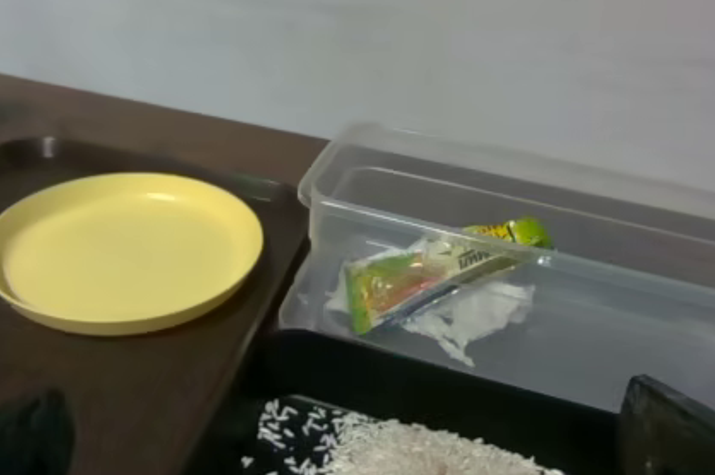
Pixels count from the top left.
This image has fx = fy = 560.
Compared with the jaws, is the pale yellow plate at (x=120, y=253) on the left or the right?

left

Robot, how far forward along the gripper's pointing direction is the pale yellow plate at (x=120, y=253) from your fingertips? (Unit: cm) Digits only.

27.9

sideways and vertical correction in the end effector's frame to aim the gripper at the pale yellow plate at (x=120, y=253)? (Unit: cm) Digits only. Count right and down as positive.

(-15.4, 11.1)

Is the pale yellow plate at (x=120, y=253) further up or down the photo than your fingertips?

up

